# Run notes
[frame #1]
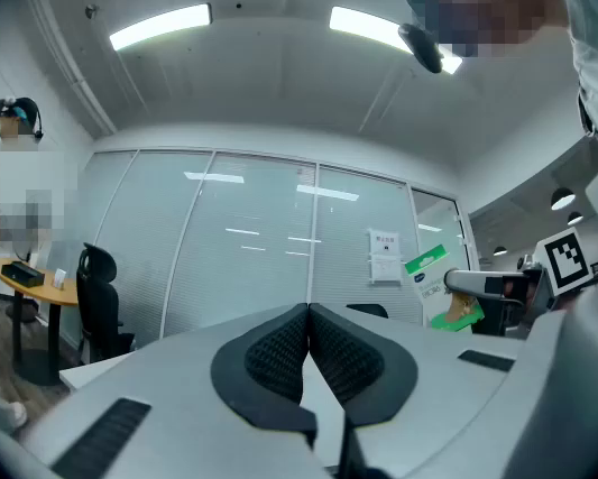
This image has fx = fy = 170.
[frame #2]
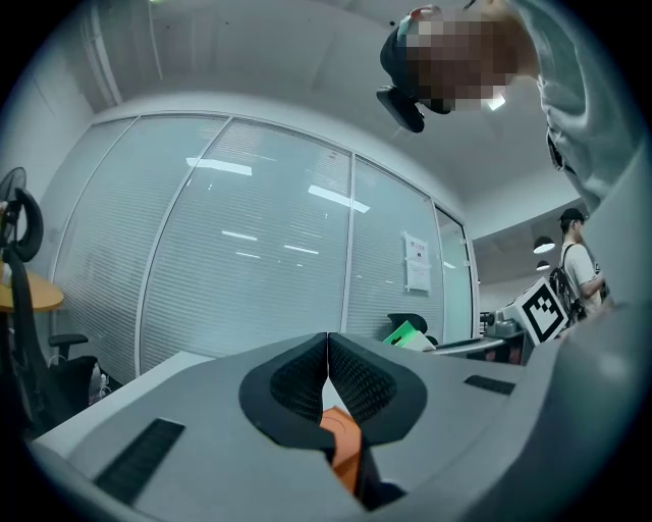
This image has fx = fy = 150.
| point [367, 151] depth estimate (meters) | 1.44 |
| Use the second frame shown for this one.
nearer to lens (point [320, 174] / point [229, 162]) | point [229, 162] |
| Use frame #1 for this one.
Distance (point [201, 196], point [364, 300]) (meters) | 1.82 |
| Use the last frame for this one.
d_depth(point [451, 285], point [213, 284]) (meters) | 0.85 |
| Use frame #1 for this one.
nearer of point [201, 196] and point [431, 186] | point [201, 196] |
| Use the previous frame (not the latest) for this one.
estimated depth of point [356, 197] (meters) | 1.71 |
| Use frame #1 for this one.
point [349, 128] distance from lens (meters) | 2.03 |
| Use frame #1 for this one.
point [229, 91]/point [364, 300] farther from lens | point [229, 91] |
